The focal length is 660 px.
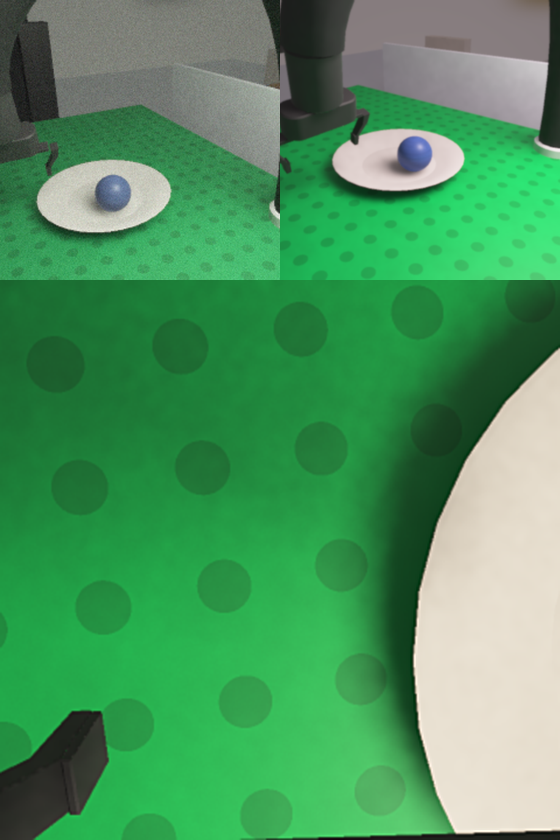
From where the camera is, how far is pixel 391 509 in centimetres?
22.8

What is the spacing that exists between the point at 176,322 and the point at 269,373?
0.114 feet

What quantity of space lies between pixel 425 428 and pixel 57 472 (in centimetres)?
12.5

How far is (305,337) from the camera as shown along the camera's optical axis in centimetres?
22.6

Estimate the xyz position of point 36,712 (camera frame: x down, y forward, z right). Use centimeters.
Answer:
(5.1, 23.2, -8.1)

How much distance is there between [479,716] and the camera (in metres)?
0.216

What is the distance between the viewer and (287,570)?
229mm

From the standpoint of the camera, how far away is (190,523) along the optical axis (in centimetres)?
22.9

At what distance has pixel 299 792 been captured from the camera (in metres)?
0.233

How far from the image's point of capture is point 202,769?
233mm

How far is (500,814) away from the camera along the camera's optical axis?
21.5cm

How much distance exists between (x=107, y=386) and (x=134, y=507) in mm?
41

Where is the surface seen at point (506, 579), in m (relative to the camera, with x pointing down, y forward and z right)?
(0.007, 0.218, 0.076)

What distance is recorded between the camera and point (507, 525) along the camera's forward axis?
214mm

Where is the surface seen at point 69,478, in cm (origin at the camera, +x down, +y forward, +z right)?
(-2.7, 22.8, -6.9)

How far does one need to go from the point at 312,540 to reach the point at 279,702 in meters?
0.057
